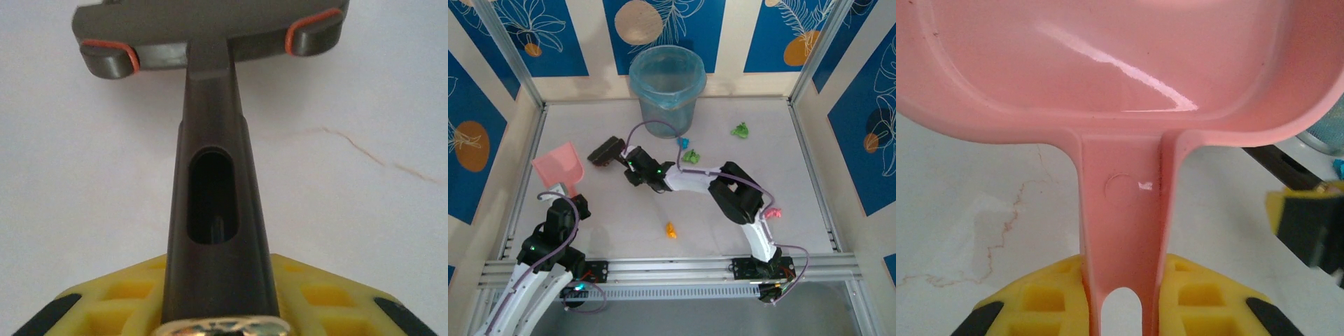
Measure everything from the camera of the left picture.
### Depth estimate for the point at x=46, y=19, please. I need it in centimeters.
Approximately 21cm

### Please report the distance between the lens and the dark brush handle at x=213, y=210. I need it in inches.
Approximately 3in

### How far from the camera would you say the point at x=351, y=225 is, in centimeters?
Approximately 15cm

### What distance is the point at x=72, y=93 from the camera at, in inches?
Approximately 7in

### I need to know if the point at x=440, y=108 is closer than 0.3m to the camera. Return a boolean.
True

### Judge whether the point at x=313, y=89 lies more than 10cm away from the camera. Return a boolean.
True

